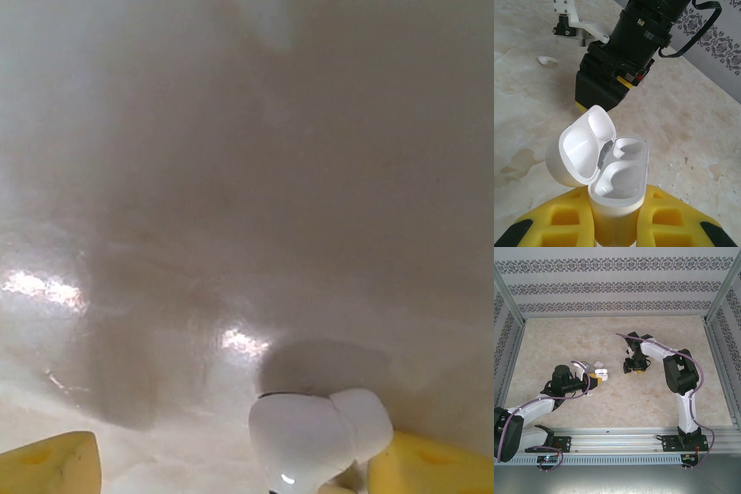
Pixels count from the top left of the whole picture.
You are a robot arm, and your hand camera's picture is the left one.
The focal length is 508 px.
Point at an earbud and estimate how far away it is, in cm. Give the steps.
Location: (314, 446)
Opposite edges: (259, 460), (377, 454)
Apparent size = sqrt((377 - 259)^2 + (460 - 454)^2) = 118 px
Actual size: about 1.9 cm
Depth = focal length * actual size / apparent size = 508 * 1.9 / 118 = 8.2 cm
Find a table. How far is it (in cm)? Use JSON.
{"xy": [205, 144], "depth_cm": 7.2}
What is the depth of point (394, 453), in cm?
8.1
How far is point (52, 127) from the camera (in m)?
0.07
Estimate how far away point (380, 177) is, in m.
0.07
